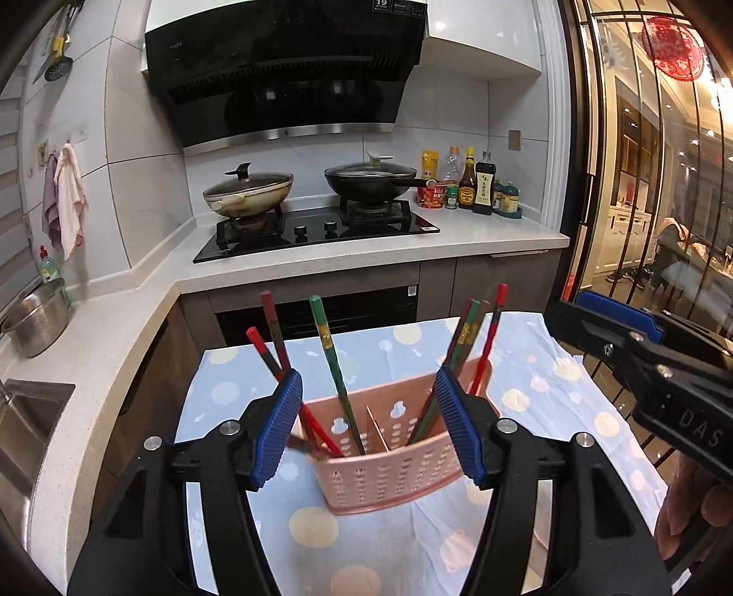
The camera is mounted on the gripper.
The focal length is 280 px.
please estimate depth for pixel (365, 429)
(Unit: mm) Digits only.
253
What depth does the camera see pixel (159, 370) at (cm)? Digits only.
48.9
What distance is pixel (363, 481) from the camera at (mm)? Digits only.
201
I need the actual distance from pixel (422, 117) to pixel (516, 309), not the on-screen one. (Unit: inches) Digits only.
36.8
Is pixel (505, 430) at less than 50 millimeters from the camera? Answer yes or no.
no
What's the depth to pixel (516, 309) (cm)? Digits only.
98.9
